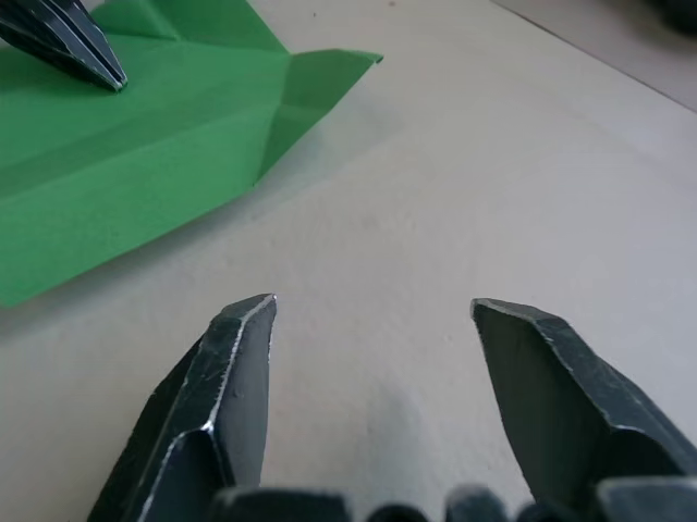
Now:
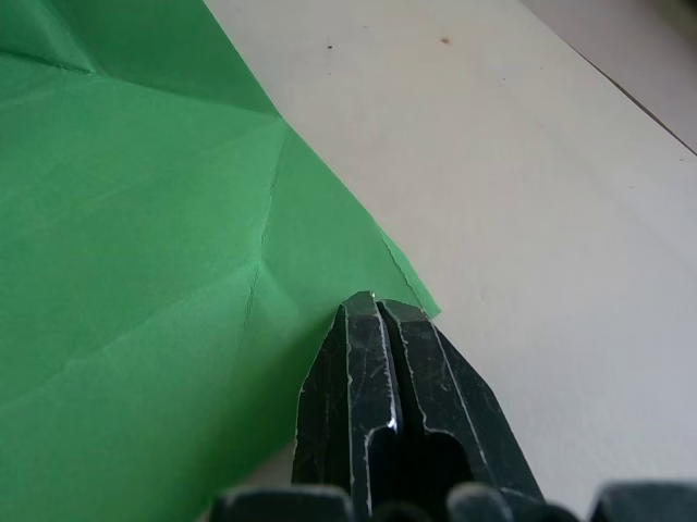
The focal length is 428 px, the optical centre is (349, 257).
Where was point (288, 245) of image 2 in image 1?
[310, 137]
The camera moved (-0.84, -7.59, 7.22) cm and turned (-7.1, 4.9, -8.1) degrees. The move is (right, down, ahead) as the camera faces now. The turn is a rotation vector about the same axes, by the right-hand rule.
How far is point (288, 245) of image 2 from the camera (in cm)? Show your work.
Same point in image 1: (310, 137)
Lens distortion: small
Without the rotation = (310, 137) rotated by (7.1, -4.9, 8.1) degrees = (292, 69)
Parallax in y = 69 - 245 = -176 px
Pixels from centre = 69 - 257 = -188 px
Depth = (focal length * move down - pixels from centre * move ahead) / parallax = (428 * (-7.59) - (-188) * 7.22) / (-176) = (-3248.52 - (-1357.36)) / (-176) = -1891.16 / (-176) = 10.7 cm
